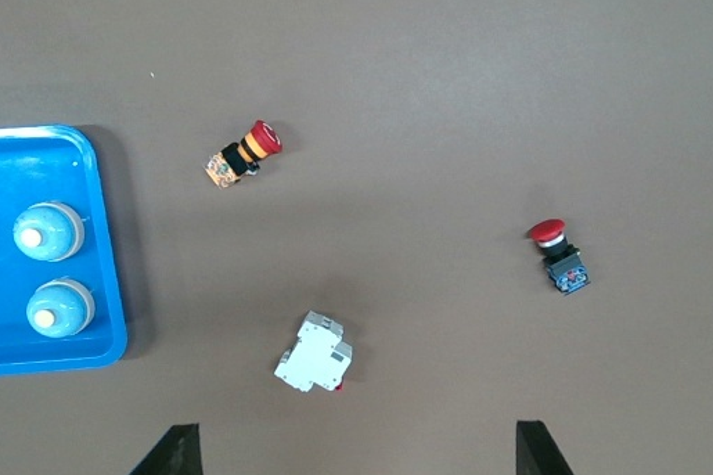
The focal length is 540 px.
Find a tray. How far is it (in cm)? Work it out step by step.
Position in the image: (4, 172)
Edges: (19, 127), (38, 371)
Size in the image = sqrt((38 - 19)^2 + (371 - 127)^2) = 245 px
Real size ≈ 26.4 cm
Distance = focal length * real size / size in the image = 540 * 26.4 / 245 = 58.2 cm
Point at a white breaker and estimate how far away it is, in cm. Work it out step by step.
Position in the image: (317, 359)
Edges: (301, 389), (335, 322)
Size in the image = sqrt((335 - 301)^2 + (389 - 322)^2) = 75 px
Real size ≈ 8.2 cm
Distance = focal length * real size / size in the image = 540 * 8.2 / 75 = 59.0 cm
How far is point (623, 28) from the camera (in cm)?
55.7
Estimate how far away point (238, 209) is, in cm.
58.9
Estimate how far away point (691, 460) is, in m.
0.658
